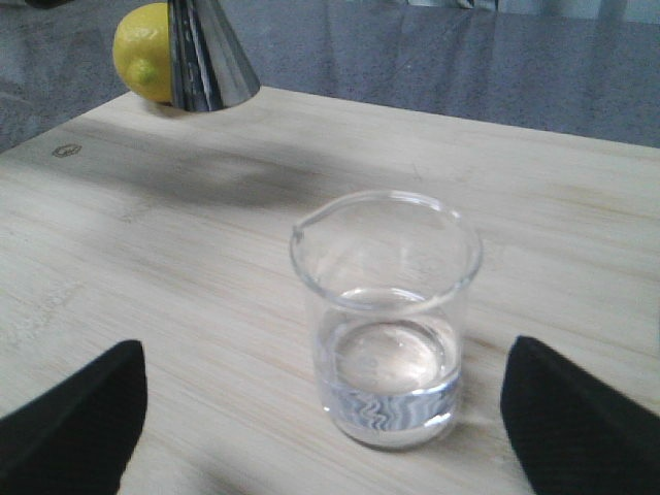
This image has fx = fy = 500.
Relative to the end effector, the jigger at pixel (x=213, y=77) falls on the left.
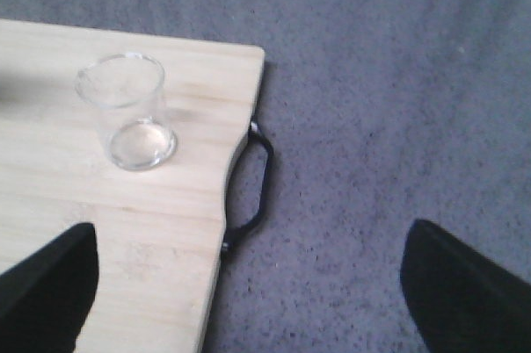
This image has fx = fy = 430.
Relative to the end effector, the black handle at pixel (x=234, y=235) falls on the left.
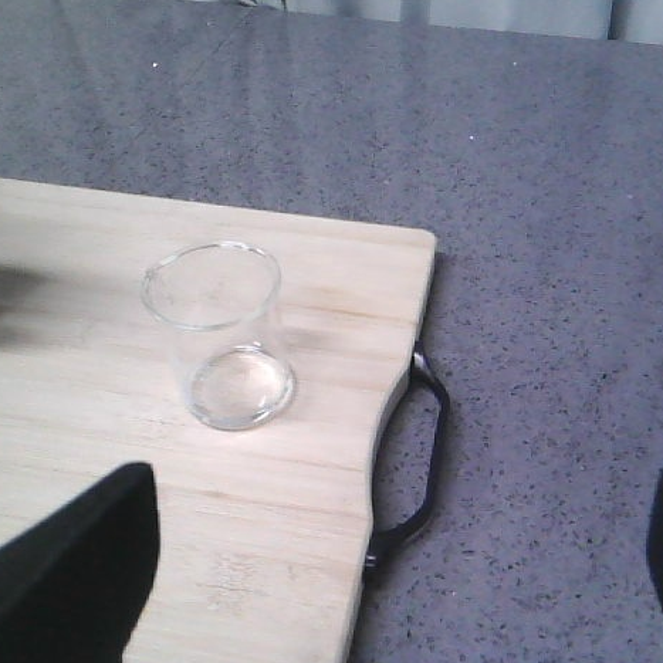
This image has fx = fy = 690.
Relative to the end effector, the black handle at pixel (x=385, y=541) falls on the left.
